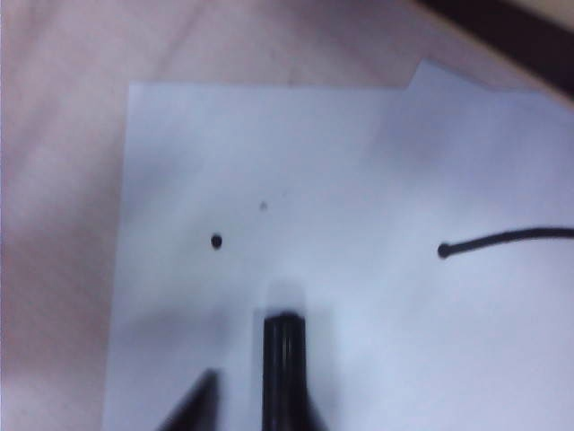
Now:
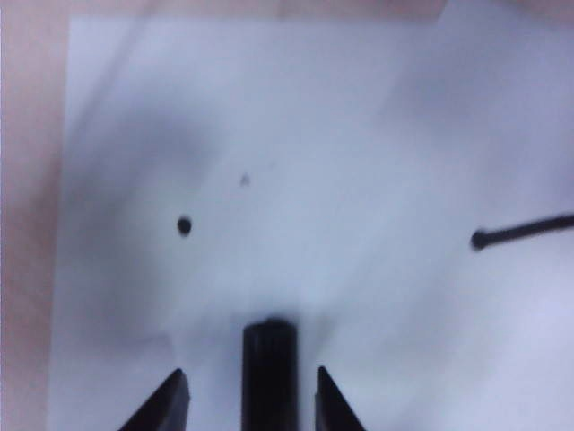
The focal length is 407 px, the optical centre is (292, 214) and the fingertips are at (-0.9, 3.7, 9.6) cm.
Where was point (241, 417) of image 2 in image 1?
[262, 394]
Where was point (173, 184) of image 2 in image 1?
[208, 209]
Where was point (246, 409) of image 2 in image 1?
[266, 387]
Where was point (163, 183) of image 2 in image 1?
[200, 208]
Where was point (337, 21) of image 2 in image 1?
[331, 88]
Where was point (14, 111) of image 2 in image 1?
[84, 153]
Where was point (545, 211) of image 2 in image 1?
[495, 228]
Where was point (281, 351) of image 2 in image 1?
[294, 336]
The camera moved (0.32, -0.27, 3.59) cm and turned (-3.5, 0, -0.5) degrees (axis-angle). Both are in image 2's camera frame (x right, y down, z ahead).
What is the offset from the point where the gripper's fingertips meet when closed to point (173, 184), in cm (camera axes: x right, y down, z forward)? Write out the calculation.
In image 1: (208, 209)
Lens distortion: small
Corrected for the turn = (208, 209) rotated by (3.5, 0, 0.5) degrees = (208, 183)
Parallax in x = 208 - 173 = 35 px
Pixels from centre = 208 - 292 = -84 px
Depth = (focal length · move right - pixels from centre · move ahead) / parallax = (407 · 0.32 - (-84) · 3.59) / 35 = (130.24 - (-301.56)) / 35 = 431.8 / 35 = 12.3 cm
Right of the camera = (x - centre x) · depth / focal length = (173 - 292) · 12.3 / 407 = -3.6 cm
Down from the camera = (y - centre y) · depth / focal length = (184 - 214) · 12.3 / 407 = -0.9 cm
Offset = (right, down, depth) - fingertips = (-3.6, -0.9, 12.3) - (-0.9, 3.7, 9.6) = (-2.7, -4.6, 2.7) cm
If I closed now, would that point be between the fingertips? no
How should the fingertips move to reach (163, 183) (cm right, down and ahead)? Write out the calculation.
In image 1: (200, 208)
Lens distortion: small
Corrected for the turn = (200, 208) rotated by (3.5, 0, 0.5) degrees = (200, 182)
Parallax in x = 200 - 163 = 37 px
Pixels from centre = 200 - 292 = -92 px
Depth = (focal length · move right - pixels from centre · move ahead) / parallax = (407 · 0.32 - (-92) · 3.59) / 37 = (130.24 - (-330.28)) / 37 = 460.52 / 37 = 12.4 cm
Right of the camera = (x - centre x) · depth / focal length = (163 - 292) · 12.4 / 407 = -3.9 cm
Down from the camera = (y - centre y) · depth / focal length = (183 - 214) · 12.4 / 407 = -0.9 cm
Offset = (right, down, depth) - fingertips = (-3.9, -0.9, 12.4) - (-0.9, 3.7, 9.6) = (-3.0, -4.6, 2.8) cm
If I closed now, would that point be between the fingertips? no
